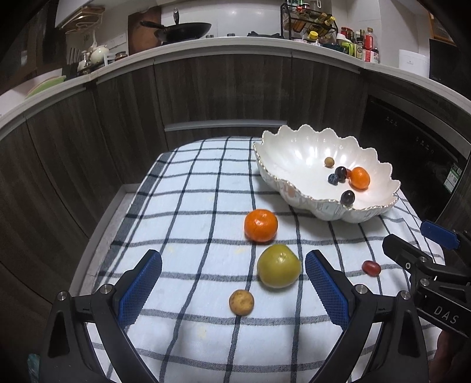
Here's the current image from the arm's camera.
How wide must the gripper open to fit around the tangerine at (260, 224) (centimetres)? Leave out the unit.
4
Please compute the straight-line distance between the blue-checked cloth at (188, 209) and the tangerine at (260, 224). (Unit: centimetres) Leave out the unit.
12
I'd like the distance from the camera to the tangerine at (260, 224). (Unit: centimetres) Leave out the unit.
22
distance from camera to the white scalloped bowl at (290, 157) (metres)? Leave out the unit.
0.37
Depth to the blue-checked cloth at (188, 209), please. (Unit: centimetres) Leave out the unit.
28
